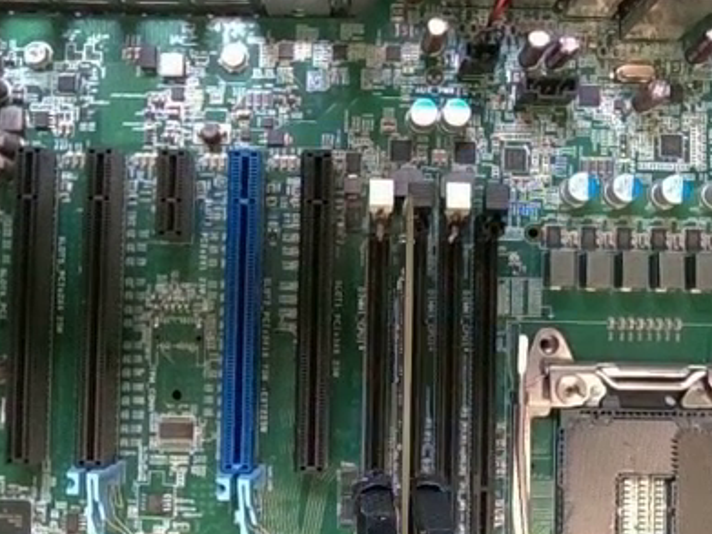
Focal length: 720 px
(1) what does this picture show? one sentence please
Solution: a top-down view of a green computer circuit board with black and blue expansion slots, memory slots and part of a metal-framed cpu socket.
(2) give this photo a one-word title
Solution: motherboard
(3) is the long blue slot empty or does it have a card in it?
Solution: it's empty
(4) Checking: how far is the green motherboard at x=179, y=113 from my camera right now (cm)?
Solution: 21.1 centimeters
